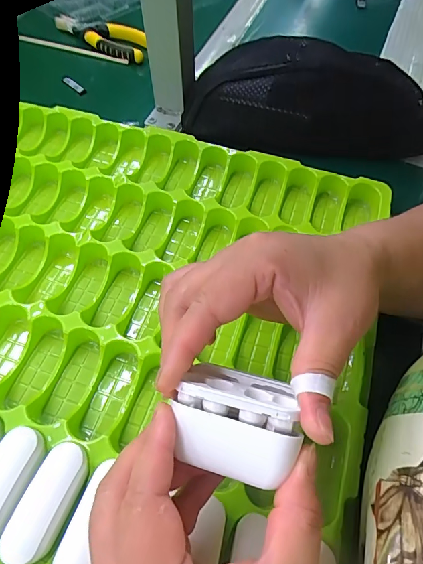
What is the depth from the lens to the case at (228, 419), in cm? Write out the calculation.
Opposite edges: (170, 402), (302, 443)
Real size across the view ≈ 6.7 cm
Size in the image = √((302 − 170)² + (443 − 402)²) = 138 px
Focal length ≈ 380 px
Depth = focal length × real size ÷ size in the image = 380 × 6.7 ÷ 138 = 18.4 cm
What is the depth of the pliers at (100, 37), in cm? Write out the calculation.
Opposite edges: (54, 18), (146, 49)
Real size across the view ≈ 14.2 cm
Size in the image = √((146 − 54)² + (49 − 18)²) = 97 px
Depth = focal length × real size ÷ size in the image = 380 × 14.2 ÷ 97 = 55.6 cm
